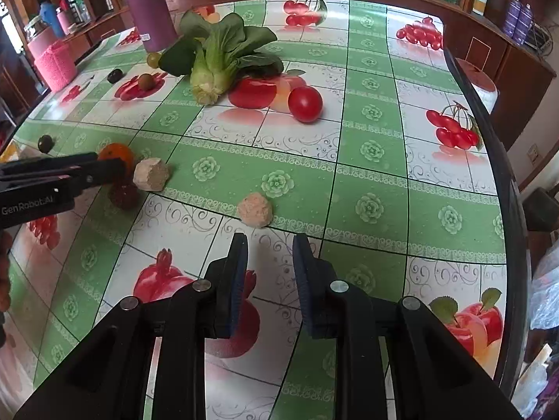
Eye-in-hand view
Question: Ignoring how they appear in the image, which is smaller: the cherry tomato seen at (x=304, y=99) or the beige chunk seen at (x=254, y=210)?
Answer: The beige chunk

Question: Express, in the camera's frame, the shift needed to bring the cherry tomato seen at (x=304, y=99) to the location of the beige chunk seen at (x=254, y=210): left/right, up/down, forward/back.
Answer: 38 millimetres left, then 83 millimetres down, then 40 millimetres back

